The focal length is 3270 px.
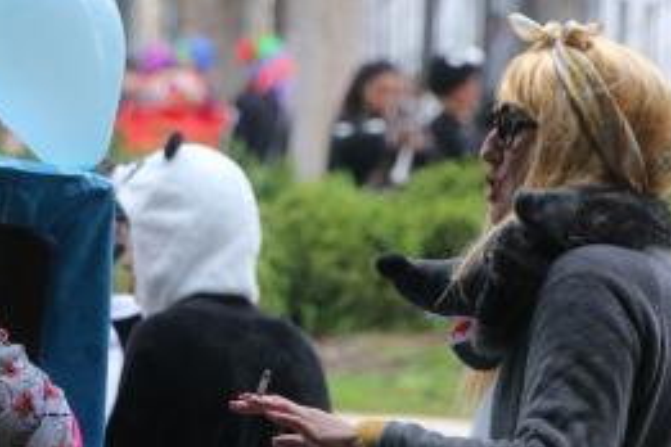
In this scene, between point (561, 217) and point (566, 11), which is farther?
point (566, 11)

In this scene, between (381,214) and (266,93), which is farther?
(266,93)

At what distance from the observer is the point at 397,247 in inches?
577

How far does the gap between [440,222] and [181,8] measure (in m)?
20.0

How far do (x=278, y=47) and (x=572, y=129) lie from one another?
21.0 metres

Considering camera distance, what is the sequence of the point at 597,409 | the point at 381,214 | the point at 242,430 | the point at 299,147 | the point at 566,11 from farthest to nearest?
1. the point at 566,11
2. the point at 299,147
3. the point at 381,214
4. the point at 242,430
5. the point at 597,409

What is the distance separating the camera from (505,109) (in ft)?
15.8

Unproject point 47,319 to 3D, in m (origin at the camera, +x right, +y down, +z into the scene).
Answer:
(-0.44, 0.15, 4.99)

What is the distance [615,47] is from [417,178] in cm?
1107

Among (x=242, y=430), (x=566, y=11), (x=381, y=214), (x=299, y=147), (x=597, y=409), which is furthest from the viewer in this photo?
(x=566, y=11)

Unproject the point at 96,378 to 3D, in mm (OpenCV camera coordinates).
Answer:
(-368, 240, 5018)

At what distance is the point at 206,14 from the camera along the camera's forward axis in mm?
29929

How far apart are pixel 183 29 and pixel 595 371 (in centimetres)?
3075

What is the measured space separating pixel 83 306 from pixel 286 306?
9747 millimetres

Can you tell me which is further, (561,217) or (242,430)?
(242,430)

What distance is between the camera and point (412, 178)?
16.0 metres

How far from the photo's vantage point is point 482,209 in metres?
14.6

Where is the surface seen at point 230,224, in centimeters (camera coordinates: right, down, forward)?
(-19, 0, 578)

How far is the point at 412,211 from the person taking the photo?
595 inches

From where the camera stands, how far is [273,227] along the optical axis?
1476 cm

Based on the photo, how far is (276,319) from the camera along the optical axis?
578cm

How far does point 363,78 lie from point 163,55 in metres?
7.43

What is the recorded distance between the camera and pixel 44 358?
4.99 m
